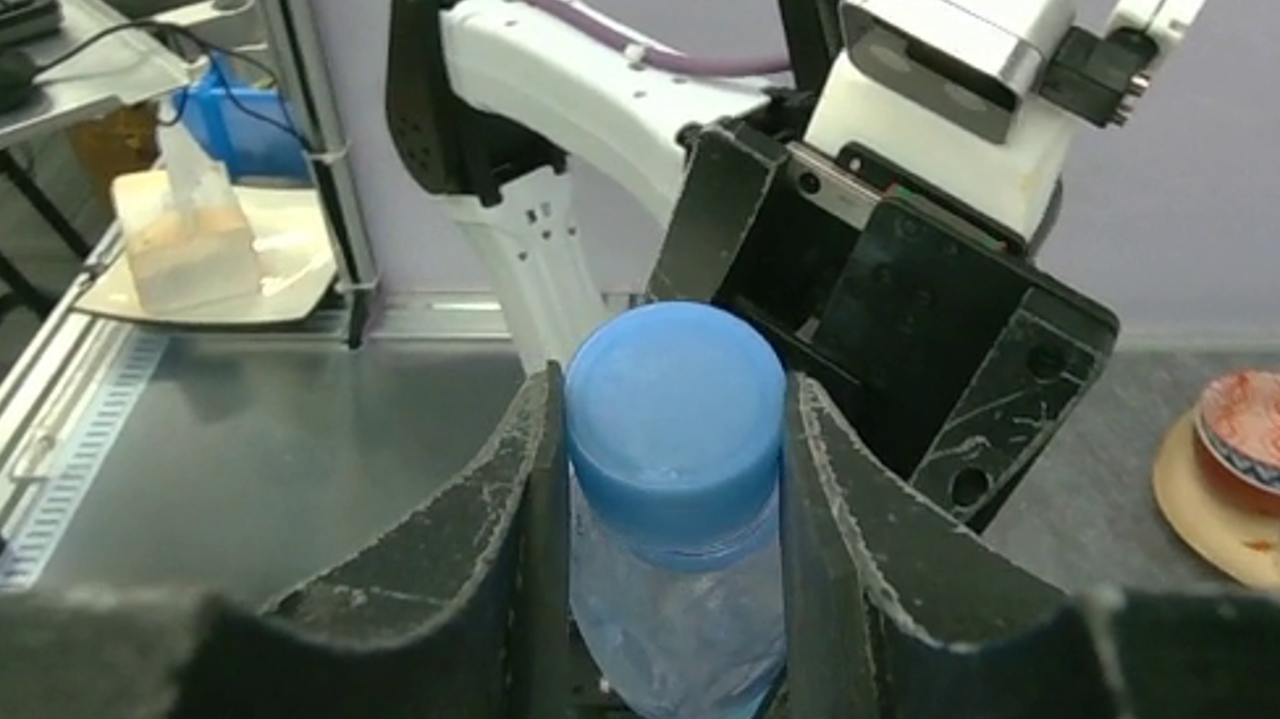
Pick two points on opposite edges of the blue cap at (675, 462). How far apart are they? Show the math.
Physical size ≈ 3.4 cm
Edge pixels: (675, 303), (675, 549)
Size in pixels = 549 - 303 = 246 px
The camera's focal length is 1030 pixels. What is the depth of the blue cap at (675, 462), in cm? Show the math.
Depth = focal length × physical size / size in pixels = 1030 × 3.4 / 246 = 14.2 cm
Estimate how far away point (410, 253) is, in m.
0.953
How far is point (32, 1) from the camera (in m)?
0.602
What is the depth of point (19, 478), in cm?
80.7
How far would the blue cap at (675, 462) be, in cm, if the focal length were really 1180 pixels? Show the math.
Depth = focal length × physical size / size in pixels = 1180 × 3.4 / 246 = 16.3 cm
